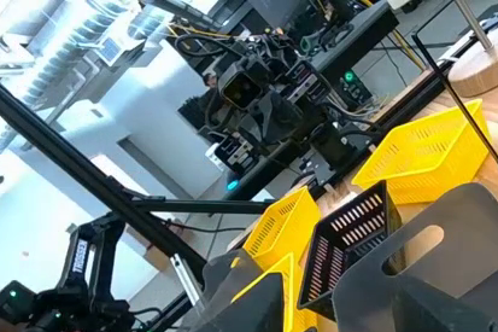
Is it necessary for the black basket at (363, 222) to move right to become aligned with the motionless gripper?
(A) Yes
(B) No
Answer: B
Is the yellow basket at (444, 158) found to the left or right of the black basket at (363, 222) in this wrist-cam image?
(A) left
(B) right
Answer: B
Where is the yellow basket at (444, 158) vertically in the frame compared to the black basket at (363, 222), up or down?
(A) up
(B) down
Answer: A
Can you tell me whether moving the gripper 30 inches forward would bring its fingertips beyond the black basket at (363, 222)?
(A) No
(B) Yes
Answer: B
